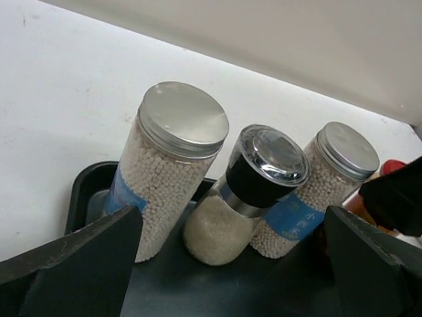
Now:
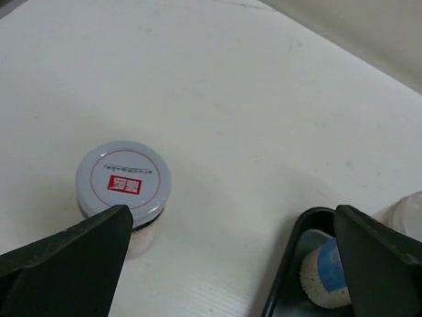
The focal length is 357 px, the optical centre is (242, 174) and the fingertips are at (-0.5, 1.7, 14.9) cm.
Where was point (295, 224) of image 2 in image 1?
[72, 190]
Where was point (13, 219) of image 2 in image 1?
out of view
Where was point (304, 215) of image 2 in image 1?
[80, 178]
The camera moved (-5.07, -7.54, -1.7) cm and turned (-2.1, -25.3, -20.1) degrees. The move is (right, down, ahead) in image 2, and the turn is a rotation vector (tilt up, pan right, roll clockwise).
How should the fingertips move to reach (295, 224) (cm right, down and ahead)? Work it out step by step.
In image 1: (72, 190)
Lens distortion: small
Without the rotation = (72, 190) rotated by (2.1, 25.3, 20.1) degrees = (244, 148)
Disparity in y = 148 − 224 = -76 px
Pixels from centre = 148 − 174 = -26 px
Depth = (focal length × move down − pixels from centre × move ahead) ÷ disparity = (357 × (-7.54) − (-26) × (-1.7)) ÷ (-76) = (-2691.78 − 44.2) ÷ (-76) = -2735.98 ÷ (-76) = 36.0 cm
Right of the camera = (x − centre x) × depth ÷ focal length = (295 − 242) × 36.0 ÷ 357 = 5.3 cm
Down from the camera = (y − centre y) × depth ÷ focal length = (224 − 174) × 36.0 ÷ 357 = 5.0 cm
Offset = (right, down, depth) − fingertips = (5.3, 5.0, 36.0) − (-0.5, 1.7, 14.9) = (5.8, 3.3, 21.1) cm
Between the fingers? no
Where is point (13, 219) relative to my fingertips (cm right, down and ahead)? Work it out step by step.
In image 1: out of view, so can't triangulate
Estimated depth ≈ 29.1 cm
Right of the camera ≈ -18.9 cm
Down from the camera ≈ 3.8 cm
Offset = (right, down, depth) − fingertips = (-18.9, 3.8, 29.1) − (-0.5, 1.7, 14.9) = (-18.4, 2.1, 14.2) cm
Between the fingers? no
